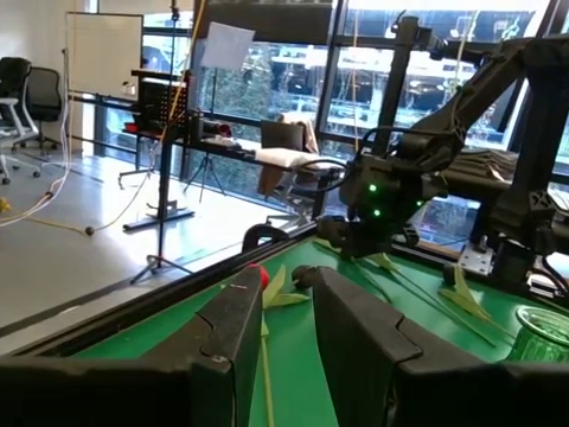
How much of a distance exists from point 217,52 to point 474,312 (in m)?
2.87

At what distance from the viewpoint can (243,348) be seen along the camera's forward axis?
2.52 inches

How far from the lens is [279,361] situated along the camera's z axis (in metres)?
0.40

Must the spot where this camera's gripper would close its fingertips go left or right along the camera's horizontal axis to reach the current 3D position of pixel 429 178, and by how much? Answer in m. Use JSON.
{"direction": "right", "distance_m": 0.206}

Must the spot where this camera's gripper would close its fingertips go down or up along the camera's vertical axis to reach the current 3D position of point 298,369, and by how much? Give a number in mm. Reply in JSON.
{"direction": "down", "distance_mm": 138}

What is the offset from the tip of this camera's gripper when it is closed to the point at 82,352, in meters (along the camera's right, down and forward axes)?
(-0.195, 0.114, 0.241)

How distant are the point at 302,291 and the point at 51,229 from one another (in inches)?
108.73

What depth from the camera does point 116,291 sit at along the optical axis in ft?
6.79

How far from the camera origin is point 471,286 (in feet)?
2.30

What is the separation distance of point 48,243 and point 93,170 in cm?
203.4

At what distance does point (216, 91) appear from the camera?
12.112 feet

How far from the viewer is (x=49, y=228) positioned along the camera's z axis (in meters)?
2.69

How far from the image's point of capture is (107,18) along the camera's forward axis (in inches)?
150.82

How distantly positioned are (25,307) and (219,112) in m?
2.52

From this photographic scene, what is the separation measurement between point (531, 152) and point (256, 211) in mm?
2949

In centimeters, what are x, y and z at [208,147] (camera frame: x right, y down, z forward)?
(-51.0, -43.5, 251.8)

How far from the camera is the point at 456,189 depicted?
1.07 meters

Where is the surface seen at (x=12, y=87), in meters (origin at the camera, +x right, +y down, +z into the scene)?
(-2.490, -1.158, 3.305)

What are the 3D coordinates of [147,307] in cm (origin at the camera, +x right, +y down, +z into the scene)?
(-15.8, 10.9, 42.9)

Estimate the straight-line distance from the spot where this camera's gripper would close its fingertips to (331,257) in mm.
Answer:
609

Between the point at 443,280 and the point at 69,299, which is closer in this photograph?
the point at 443,280

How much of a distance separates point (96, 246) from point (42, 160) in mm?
2520

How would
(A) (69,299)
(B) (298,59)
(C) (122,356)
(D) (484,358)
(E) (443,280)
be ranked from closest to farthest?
(C) (122,356), (D) (484,358), (E) (443,280), (A) (69,299), (B) (298,59)

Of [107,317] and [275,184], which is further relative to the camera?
[275,184]

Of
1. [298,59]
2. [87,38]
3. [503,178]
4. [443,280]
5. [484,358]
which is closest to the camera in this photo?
[484,358]

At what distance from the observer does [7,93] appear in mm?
3306

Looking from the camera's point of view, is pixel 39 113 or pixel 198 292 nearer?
pixel 198 292
